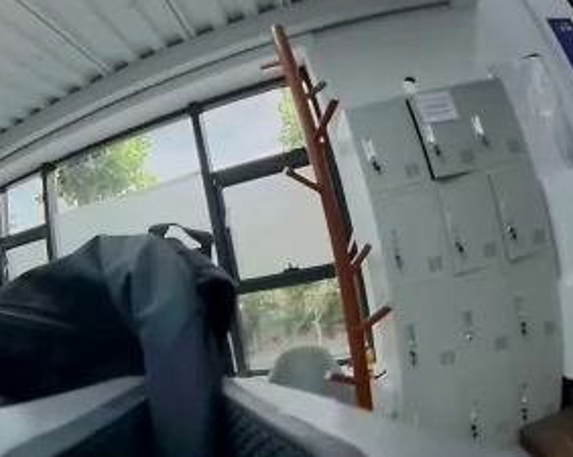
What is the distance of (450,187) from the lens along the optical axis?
4.869 feet

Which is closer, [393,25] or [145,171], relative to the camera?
[393,25]

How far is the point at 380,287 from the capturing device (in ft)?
5.28

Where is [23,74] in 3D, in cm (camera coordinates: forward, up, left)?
(162.4, 123.5, 193.9)

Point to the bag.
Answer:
(70, 305)

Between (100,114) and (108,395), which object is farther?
(100,114)

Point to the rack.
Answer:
(340, 238)

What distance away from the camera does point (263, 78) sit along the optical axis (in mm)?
2347

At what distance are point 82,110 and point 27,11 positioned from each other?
95.0 cm

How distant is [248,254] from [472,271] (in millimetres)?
1430

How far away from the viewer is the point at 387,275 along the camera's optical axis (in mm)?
1468

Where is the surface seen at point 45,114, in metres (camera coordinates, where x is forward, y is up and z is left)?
(2.056, 1.047, 2.071)

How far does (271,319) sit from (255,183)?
102.6cm

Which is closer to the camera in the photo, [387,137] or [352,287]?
[352,287]

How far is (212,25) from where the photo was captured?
6.504ft

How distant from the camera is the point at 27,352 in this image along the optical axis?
10.4 cm

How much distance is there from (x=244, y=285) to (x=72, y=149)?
2.06 meters

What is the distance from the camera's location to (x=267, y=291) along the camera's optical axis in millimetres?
2265

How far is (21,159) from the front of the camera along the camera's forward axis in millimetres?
2155
